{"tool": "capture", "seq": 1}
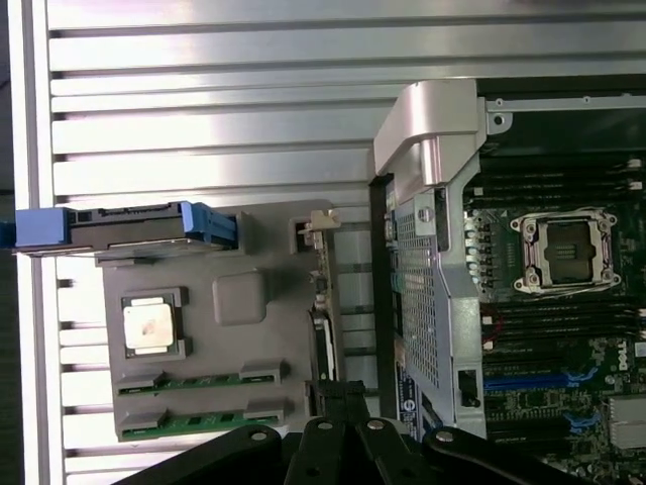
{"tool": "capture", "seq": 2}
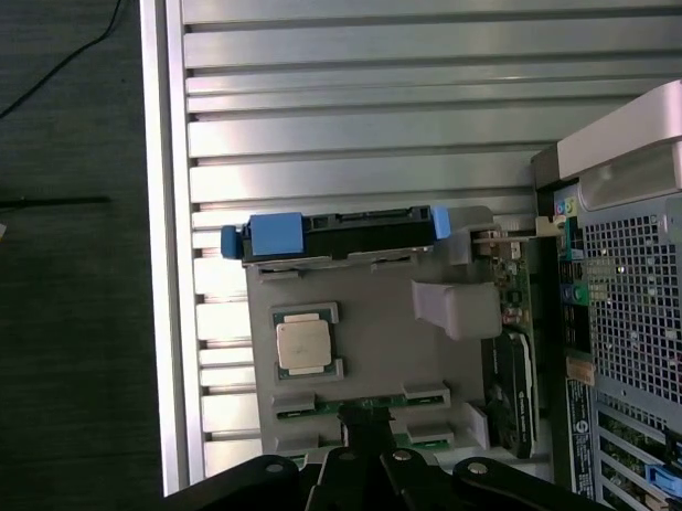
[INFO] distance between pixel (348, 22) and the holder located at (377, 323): 10.7 in
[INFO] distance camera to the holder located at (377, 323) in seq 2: 14.7 in
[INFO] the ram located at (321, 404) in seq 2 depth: 14.3 in
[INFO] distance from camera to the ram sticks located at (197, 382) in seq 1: 13.9 in
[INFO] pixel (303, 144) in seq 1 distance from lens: 15.1 in
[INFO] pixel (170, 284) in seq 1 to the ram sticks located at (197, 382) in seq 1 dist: 3.6 in
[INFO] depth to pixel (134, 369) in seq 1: 14.3 in
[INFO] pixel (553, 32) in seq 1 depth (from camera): 15.3 in
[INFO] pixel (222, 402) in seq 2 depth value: 14.8 in
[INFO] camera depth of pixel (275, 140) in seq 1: 15.1 in
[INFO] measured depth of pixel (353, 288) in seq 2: 14.7 in
